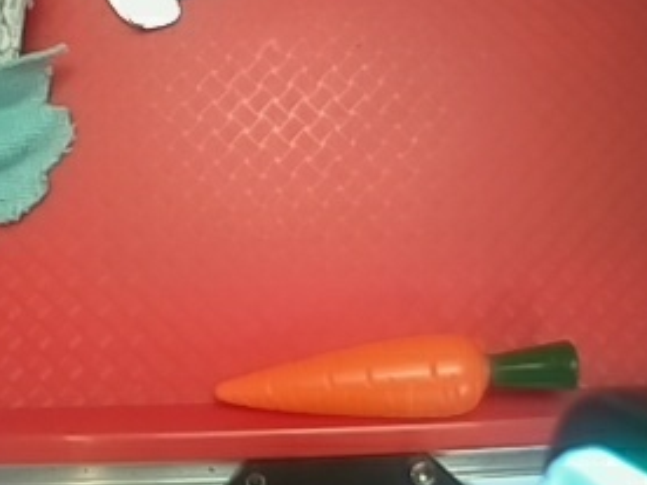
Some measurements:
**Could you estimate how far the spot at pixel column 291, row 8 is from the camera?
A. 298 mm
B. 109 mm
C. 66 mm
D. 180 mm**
A. 298 mm

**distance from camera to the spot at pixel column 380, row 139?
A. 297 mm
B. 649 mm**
A. 297 mm

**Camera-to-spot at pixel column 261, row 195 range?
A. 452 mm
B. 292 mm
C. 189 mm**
B. 292 mm

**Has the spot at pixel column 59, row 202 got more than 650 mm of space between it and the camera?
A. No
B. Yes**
A. No

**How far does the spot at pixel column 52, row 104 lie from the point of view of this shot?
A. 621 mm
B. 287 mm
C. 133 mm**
B. 287 mm

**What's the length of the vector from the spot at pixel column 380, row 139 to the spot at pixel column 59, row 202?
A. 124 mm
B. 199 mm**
A. 124 mm

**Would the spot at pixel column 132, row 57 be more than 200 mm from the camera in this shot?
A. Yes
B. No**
A. Yes

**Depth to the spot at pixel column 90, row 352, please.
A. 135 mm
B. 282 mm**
B. 282 mm

